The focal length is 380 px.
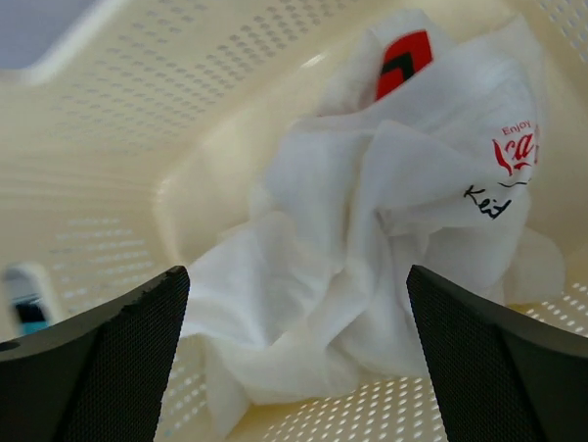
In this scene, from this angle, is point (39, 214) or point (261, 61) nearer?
point (39, 214)

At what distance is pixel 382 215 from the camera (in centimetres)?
22.2

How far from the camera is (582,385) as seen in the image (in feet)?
0.185

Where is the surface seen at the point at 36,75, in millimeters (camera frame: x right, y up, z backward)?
(-142, 80, -213)

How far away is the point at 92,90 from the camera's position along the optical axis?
24.1cm

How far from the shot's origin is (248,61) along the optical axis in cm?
29.8

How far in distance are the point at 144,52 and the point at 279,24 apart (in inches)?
3.96

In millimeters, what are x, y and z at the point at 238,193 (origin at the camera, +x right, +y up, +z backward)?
(-49, 24, -341)

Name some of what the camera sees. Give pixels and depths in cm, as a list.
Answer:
- white t-shirt (376, 231): 22.1 cm
- cream basket (113, 114): 26.8 cm

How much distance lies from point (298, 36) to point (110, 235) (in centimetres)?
21.6

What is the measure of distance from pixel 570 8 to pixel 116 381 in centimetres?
27.8

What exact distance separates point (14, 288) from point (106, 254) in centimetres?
11.9

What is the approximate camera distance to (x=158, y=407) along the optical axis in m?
0.118

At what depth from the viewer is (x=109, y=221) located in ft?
1.012

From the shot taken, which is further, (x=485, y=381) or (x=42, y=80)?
(x=42, y=80)

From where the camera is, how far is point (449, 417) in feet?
0.357

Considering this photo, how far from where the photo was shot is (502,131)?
21.6 centimetres
